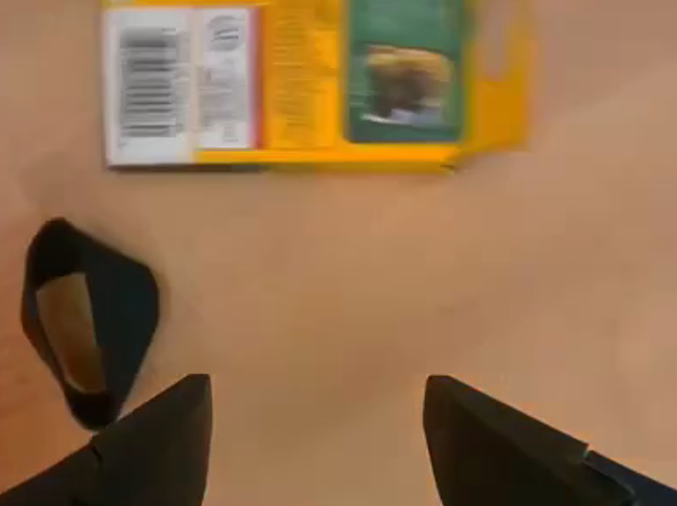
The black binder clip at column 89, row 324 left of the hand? Yes
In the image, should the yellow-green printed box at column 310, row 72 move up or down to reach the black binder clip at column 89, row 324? Down
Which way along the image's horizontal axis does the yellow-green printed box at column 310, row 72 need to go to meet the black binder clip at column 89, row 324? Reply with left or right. Left
